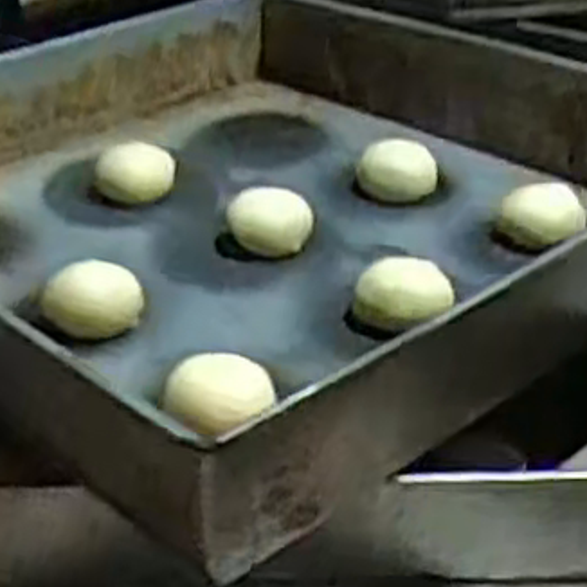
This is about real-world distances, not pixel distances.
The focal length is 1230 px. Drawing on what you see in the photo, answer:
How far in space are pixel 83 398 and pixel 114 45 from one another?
46.0cm

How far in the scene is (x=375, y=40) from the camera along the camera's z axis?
87.4 cm

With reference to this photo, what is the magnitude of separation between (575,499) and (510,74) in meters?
0.34

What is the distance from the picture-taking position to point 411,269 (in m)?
0.64

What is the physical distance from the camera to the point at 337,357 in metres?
0.62

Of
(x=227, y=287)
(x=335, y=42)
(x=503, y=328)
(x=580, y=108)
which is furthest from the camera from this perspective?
(x=335, y=42)

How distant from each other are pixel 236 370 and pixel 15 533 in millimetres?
120

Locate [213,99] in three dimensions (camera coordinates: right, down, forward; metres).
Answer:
(-0.060, -0.144, 0.908)

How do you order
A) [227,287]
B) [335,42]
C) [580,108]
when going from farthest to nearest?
[335,42], [580,108], [227,287]

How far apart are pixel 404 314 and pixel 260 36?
14.60 inches

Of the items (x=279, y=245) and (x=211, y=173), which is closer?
(x=279, y=245)

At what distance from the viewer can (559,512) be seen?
0.55 meters

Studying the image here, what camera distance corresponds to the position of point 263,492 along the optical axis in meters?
0.46

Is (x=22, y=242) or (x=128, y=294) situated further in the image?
(x=22, y=242)

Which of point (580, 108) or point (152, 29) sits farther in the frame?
point (152, 29)

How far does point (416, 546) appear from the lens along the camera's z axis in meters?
0.56

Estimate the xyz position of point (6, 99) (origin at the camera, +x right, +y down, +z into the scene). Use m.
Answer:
(-0.193, -0.130, 0.813)

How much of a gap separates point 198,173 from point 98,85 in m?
0.12

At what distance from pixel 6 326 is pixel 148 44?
45.6cm

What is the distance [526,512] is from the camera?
1.796 ft

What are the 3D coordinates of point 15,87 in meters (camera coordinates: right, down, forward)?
(-0.187, -0.139, 0.816)

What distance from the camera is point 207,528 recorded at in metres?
0.45

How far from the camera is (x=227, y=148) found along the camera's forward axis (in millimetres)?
849
